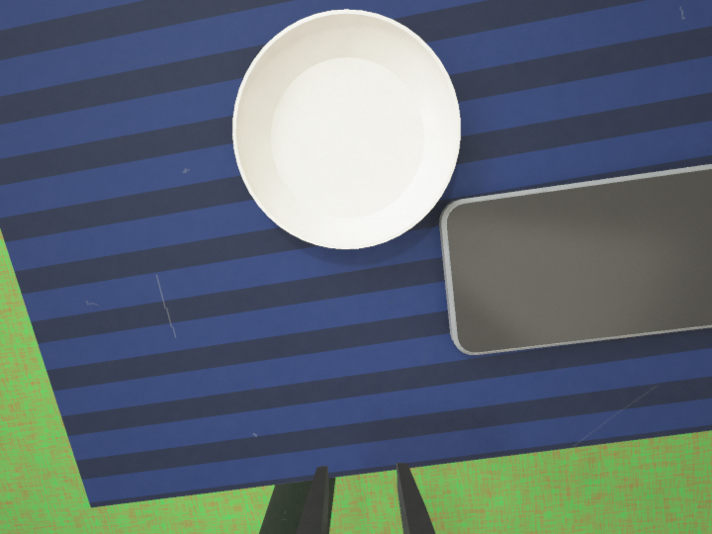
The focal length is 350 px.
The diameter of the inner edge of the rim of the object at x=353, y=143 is 9.1 cm.
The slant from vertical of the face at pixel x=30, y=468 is 90°.
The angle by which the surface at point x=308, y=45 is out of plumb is 51°.
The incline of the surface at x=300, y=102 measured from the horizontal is 0°.
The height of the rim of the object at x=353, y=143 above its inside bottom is 1.1 cm.
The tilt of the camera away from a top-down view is 10°.
